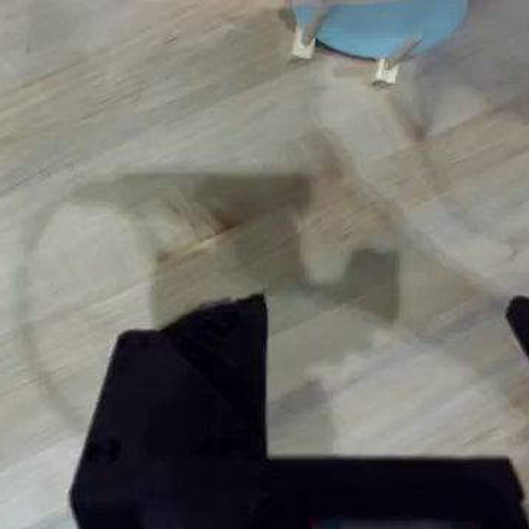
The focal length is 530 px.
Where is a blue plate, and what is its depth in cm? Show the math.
Position in the image: (365, 28)
Endpoints: (319, 33), (458, 25)
Size in pixels = √((458 − 319)² + (33 − 25)²) = 139 px
Actual size ≈ 9.7 cm
Distance from the camera = focal length × actual size ÷ size in pixels = 530 × 9.7 ÷ 139 = 37.0 cm
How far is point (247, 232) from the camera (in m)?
0.418
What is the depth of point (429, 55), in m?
0.433
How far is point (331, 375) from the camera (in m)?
0.435
